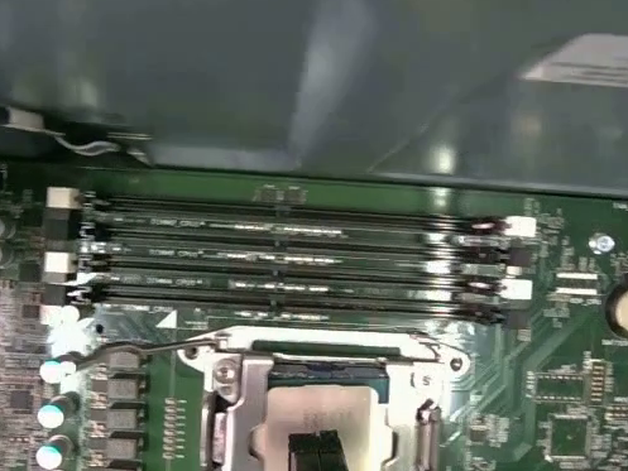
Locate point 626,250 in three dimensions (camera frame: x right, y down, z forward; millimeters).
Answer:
(115, 6, 191)

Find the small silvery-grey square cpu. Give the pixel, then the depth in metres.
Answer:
(326, 409), 0.168 metres

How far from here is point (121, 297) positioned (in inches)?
6.63

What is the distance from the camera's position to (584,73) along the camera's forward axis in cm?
7.7

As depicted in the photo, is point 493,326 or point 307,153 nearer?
point 307,153

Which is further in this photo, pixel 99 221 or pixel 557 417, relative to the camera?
pixel 557 417

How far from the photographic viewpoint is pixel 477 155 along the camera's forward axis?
5.49 inches

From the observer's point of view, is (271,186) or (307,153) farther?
(271,186)

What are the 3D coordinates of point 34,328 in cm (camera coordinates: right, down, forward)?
(-9.7, 3.2, 16.6)

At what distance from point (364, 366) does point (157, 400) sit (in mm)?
73

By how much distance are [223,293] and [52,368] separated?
0.201 ft

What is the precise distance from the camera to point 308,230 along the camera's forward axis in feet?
0.577

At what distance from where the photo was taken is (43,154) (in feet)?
0.535

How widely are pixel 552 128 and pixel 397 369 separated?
97 mm

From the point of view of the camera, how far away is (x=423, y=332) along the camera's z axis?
0.590 ft

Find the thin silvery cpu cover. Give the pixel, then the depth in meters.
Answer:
[228, 412], 0.166 meters

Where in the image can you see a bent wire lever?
(162, 347)

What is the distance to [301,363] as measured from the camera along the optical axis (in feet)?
0.563

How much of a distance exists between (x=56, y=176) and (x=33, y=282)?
0.123 ft

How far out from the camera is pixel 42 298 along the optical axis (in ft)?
0.545
